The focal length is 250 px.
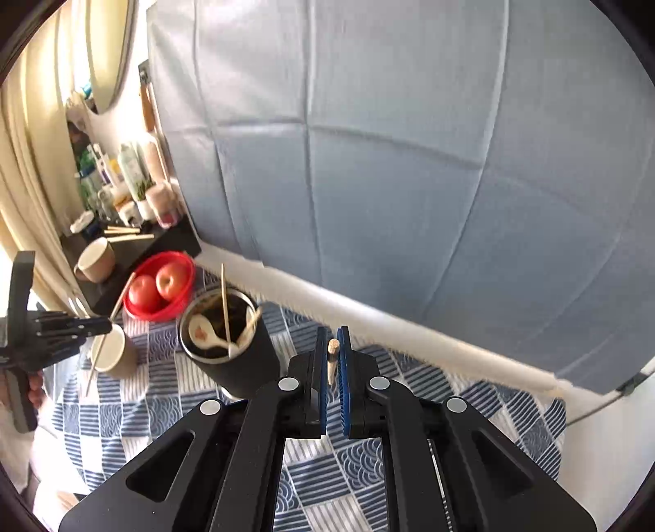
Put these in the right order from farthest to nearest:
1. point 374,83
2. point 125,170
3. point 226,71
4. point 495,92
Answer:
point 125,170 > point 226,71 > point 374,83 > point 495,92

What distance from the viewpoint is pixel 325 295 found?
0.49 meters

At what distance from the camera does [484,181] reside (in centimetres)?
21.6

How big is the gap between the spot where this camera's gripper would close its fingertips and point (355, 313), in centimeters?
34.3

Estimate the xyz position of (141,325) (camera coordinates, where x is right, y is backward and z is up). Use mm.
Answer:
(-399, -427, -117)

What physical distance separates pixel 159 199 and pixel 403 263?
22.02 inches

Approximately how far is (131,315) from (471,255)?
58.7 cm

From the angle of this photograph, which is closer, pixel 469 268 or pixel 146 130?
pixel 469 268

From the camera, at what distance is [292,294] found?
49.8 centimetres

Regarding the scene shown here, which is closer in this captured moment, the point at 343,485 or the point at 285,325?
the point at 343,485

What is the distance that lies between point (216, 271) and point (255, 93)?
39.1cm

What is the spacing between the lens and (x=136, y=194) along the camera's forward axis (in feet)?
1.75

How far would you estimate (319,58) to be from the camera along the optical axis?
0.670 feet

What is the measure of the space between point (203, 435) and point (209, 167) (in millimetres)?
469

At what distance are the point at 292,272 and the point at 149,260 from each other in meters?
0.34

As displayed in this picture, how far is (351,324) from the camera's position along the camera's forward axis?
1.483 ft

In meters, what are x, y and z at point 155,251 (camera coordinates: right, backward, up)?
(-0.421, -0.519, 0.050)

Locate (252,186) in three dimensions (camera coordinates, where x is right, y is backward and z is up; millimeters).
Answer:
(-122, -390, 141)

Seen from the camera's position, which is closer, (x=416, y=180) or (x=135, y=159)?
(x=416, y=180)

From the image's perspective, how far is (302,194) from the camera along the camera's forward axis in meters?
0.35

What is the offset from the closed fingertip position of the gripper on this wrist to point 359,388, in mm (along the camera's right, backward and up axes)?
(10, 51, -2)

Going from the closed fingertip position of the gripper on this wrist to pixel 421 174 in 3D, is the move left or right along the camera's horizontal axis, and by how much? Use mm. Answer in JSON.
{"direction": "right", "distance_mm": 104}

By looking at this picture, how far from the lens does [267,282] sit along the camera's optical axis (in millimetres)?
520

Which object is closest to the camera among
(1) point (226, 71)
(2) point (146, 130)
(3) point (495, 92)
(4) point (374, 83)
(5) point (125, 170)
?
(3) point (495, 92)

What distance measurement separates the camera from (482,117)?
0.17 metres

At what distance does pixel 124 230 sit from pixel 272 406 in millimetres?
757

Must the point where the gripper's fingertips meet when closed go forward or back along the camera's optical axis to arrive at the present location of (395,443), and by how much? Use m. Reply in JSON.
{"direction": "back", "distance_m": 0.080}
